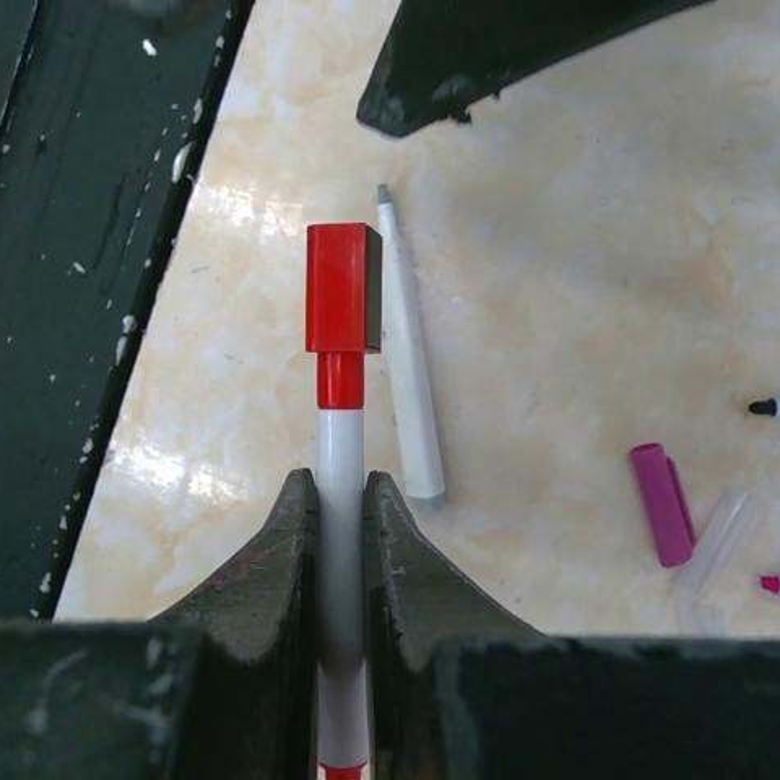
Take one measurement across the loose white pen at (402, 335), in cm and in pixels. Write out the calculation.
Actual size ≈ 10.9 cm
Endpoints: (381, 184), (426, 503)
Size in pixels = sqrt((426 - 381)^2 + (503 - 184)^2) = 322 px
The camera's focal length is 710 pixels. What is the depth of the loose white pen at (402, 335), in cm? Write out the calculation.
Depth = focal length * actual size / size in pixels = 710 * 10.9 / 322 = 24.0 cm
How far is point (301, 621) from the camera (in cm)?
7.7
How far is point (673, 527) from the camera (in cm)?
23.8
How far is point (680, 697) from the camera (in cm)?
3.3
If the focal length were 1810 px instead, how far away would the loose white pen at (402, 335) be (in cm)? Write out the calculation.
Depth = focal length * actual size / size in pixels = 1810 * 10.9 / 322 = 61.3 cm
